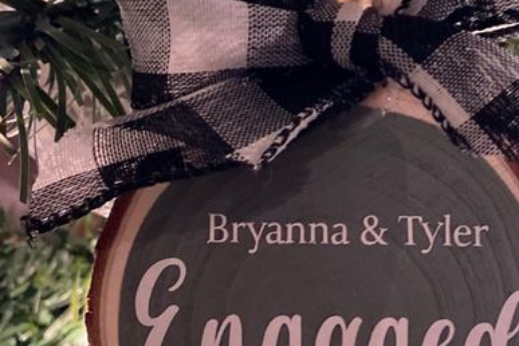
From the viewpoint of this photo, the ribbon tail at (184,140) is 23.8 cm away.
The range from the camera to the surface at (228,75) is 24.5 cm.
The camera is separated from the surface at (161,148) by 23.7 cm.
